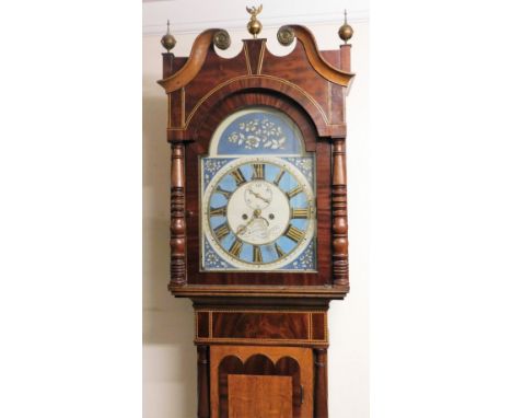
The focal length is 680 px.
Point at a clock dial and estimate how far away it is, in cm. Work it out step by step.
Position in the image: (258, 212)
Edge pixels: (254, 269), (264, 158)
Size in pixels = sqrt((264 - 254)**2 + (269 - 158)**2) = 111 px
Actual size ~ 34.1 cm
Distance from the camera = focal length * actual size / size in pixels = 680 * 34.1 / 111 = 208.9 cm
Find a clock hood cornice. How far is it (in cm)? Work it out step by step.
Position in the image: (254, 73)
Edge pixels: (158, 82), (352, 76)
Size in pixels = sqrt((352 - 158)**2 + (82 - 76)**2) = 194 px
Actual size ~ 58.8 cm
Distance from the camera = focal length * actual size / size in pixels = 680 * 58.8 / 194 = 206.1 cm
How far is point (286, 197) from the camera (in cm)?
206.0
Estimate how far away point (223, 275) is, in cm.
207.8
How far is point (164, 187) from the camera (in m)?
2.51
